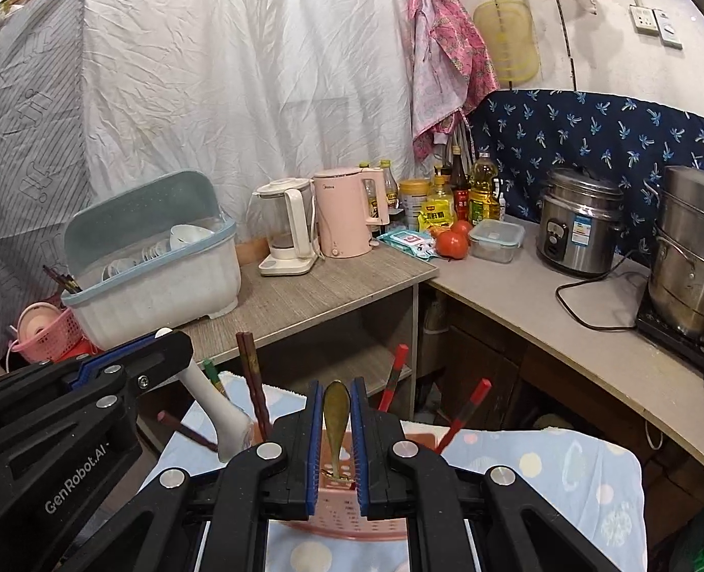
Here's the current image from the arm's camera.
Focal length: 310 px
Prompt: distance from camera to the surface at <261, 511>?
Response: It's 5.3 cm away.

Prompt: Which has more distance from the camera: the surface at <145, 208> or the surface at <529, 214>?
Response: The farther one is the surface at <529, 214>.

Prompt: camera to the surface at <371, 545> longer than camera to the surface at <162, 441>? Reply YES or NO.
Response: NO

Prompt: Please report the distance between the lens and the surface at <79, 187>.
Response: 55.4 cm.

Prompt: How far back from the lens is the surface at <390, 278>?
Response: Somewhere near 72.7 cm.

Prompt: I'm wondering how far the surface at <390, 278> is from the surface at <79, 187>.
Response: Roughly 83.6 cm in a straight line.

